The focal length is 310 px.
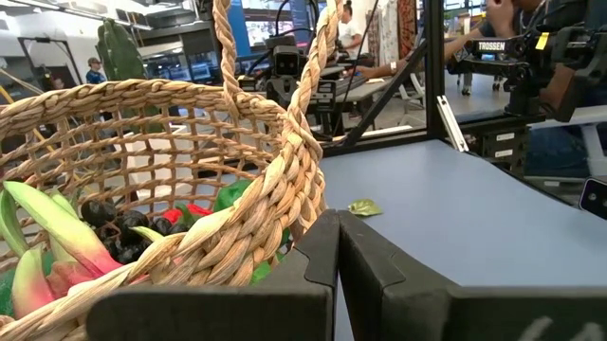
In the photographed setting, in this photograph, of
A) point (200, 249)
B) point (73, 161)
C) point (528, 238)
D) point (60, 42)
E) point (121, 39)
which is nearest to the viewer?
point (200, 249)

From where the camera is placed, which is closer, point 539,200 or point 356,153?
point 539,200

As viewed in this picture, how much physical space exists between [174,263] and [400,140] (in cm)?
72.2

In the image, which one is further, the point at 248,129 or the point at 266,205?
the point at 248,129

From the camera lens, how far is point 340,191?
53.3 centimetres

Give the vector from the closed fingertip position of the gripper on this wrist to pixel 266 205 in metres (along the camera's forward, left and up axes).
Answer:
(0.020, 0.027, 0.006)

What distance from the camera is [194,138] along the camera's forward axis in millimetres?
323

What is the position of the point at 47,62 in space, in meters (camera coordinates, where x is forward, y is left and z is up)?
(3.946, 3.356, 1.451)

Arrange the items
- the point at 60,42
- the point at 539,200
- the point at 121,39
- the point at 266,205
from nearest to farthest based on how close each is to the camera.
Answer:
the point at 266,205, the point at 539,200, the point at 121,39, the point at 60,42

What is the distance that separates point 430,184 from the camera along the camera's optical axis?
1.690ft

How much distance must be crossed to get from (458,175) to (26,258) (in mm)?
552

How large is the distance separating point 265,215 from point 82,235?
0.115 metres

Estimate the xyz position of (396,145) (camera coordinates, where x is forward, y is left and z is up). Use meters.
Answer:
(0.752, -0.223, 0.069)

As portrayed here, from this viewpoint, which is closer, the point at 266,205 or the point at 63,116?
the point at 266,205

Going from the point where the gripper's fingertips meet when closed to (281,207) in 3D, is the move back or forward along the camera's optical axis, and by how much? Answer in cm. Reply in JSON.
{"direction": "forward", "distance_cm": 2.9}

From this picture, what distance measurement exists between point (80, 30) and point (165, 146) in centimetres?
532.4

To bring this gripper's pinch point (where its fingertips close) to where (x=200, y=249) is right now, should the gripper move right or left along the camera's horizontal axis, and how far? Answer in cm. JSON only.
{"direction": "left", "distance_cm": 4.6}

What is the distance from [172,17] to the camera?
4.372 meters

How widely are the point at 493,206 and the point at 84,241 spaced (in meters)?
0.462

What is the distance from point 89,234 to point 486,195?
0.483 meters

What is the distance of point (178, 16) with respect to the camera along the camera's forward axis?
14.341 ft

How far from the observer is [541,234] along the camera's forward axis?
0.354 meters

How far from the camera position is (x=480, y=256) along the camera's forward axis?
337mm

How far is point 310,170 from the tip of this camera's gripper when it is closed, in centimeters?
6.9

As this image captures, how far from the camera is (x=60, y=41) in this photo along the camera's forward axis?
159.18 inches

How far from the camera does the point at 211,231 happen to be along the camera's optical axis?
0.348 feet

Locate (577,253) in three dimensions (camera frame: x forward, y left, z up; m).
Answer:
(0.319, -0.285, -0.084)
